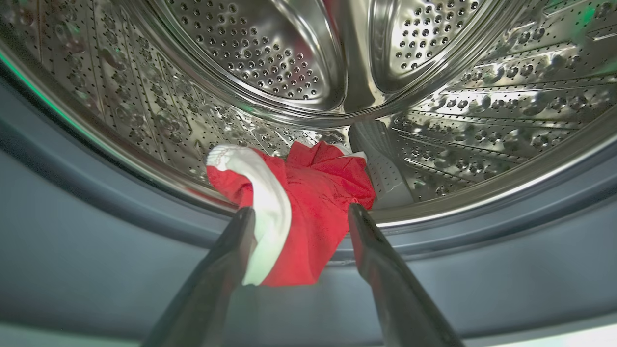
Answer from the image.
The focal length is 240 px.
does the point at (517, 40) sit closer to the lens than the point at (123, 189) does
No
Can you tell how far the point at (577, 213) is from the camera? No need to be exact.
13 cm
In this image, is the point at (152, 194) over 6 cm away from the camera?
Yes
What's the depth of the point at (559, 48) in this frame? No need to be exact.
24 cm
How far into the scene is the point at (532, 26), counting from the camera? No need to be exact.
26 cm
